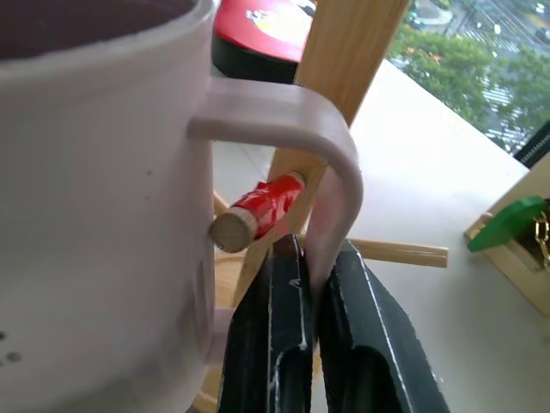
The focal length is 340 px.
which of point <333, 48> and the red-tipped peg at <257, 210> does the camera see from farther away
Answer: point <333, 48>
How much farther than point <325, 40> is point <522, 251> from the camera? (Unit: cm)
Answer: 21.6
What's the camera depth reading for point <232, 332>? (Unit: cm)
Answer: 6.6
I want to know how far point <300, 178> is from the camera. (Unit: cm)
Answer: 11.3
Looking at this photo, what's the depth of point <347, 148>? (Unit: cm)
Answer: 6.2
depth from camera for point <405, 348>
(Unit: cm)
Answer: 6.0
What's the length of the vector from point <300, 178> to the red-tipped peg at <257, 210>? (Unit: cm)
Answer: 4.1
